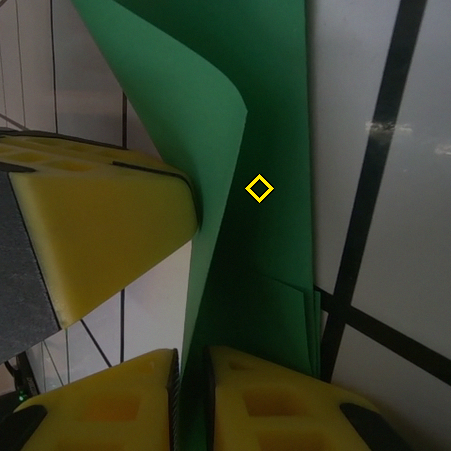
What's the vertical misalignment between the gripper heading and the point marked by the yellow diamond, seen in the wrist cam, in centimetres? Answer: Up by 4.4 cm.
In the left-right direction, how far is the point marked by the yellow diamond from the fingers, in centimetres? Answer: Right by 1.5 cm.
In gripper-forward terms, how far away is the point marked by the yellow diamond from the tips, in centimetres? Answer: 1.0 cm.
